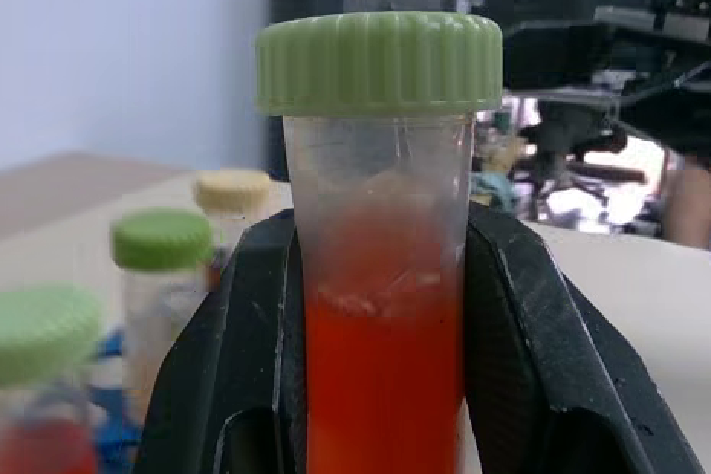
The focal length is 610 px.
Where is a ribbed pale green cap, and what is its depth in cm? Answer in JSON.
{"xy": [364, 63], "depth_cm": 7.2}
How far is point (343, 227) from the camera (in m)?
0.079
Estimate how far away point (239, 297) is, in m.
0.072
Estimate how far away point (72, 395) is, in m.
0.146
